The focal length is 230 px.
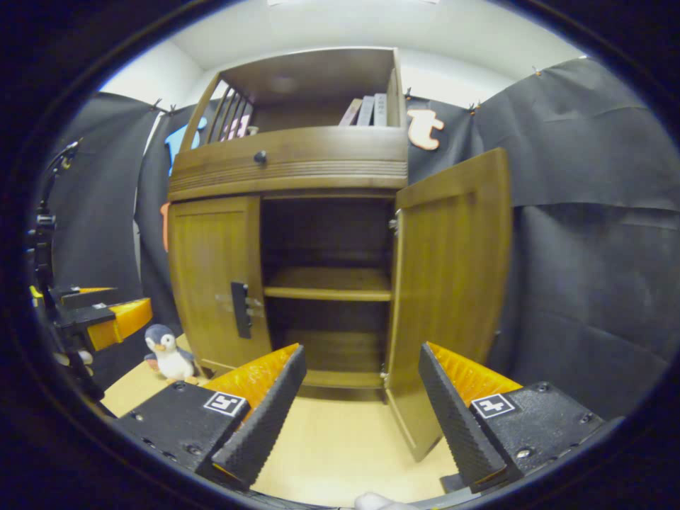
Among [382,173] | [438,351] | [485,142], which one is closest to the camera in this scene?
[438,351]

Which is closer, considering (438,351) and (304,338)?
(438,351)

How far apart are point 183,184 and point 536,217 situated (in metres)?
1.074

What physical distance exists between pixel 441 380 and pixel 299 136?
472 mm

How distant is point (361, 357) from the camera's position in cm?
59.3

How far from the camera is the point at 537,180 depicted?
0.535 metres

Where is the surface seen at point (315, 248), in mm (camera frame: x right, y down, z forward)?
(-81, -23, 748)

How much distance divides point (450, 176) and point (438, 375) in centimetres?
20.2

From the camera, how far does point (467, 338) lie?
0.535ft

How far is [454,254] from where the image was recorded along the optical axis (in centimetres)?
20.1

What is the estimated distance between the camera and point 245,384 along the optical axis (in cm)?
9.2

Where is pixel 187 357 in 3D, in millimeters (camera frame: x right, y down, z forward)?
(-482, 346, 509)

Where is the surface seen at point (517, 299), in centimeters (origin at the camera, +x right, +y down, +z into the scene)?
(72.6, 20.9, 70.6)

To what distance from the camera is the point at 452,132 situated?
90.6 centimetres

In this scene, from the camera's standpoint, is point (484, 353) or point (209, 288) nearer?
point (484, 353)

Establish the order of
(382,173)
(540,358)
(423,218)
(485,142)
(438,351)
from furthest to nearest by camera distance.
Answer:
(485,142), (540,358), (382,173), (423,218), (438,351)

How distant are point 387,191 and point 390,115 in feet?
1.099

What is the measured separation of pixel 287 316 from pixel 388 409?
489 mm

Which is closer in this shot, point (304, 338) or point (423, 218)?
point (423, 218)

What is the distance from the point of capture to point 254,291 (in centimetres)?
44.5

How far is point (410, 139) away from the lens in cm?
90.7

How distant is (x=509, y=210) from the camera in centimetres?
12.2

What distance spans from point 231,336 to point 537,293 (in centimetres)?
96.6
